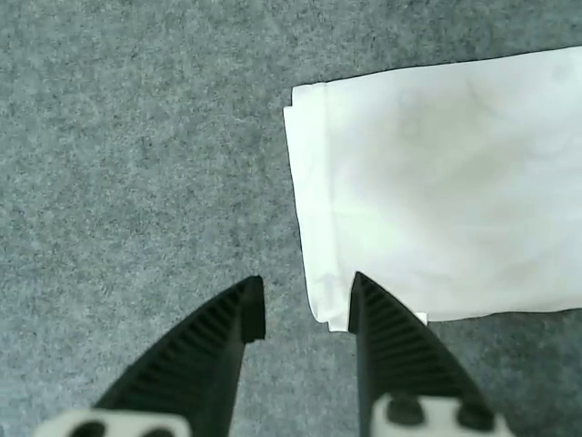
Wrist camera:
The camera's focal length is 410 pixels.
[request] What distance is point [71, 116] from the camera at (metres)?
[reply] 0.270 m
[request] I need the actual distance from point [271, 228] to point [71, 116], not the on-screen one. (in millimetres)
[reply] 151 mm
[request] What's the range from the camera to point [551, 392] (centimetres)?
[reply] 22.8 cm
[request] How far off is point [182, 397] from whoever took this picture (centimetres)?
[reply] 8.3 cm
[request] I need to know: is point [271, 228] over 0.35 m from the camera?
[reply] no
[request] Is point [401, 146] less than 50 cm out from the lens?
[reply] yes
